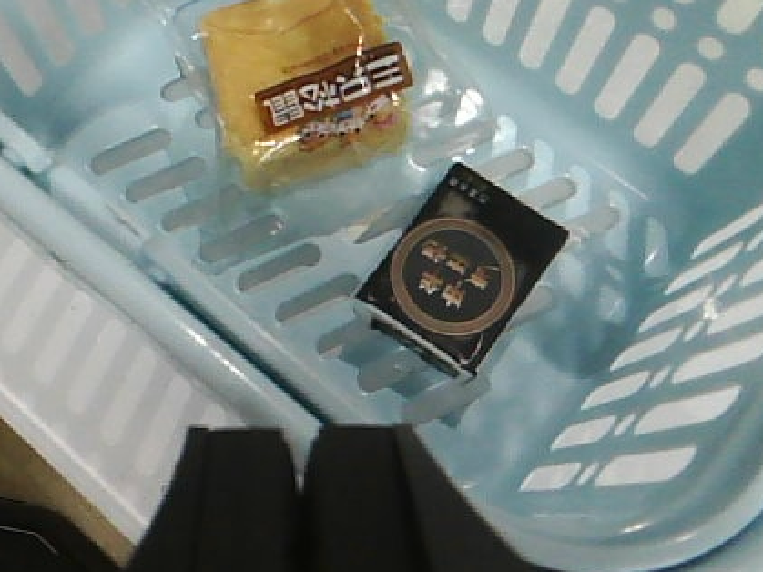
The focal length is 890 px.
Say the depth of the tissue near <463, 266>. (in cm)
35.3 centimetres.
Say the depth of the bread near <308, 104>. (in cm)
35.7 centimetres.
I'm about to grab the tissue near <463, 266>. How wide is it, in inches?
2.1 inches.
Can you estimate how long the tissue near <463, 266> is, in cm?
7.4 centimetres.
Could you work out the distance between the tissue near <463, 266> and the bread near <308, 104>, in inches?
3.5 inches.
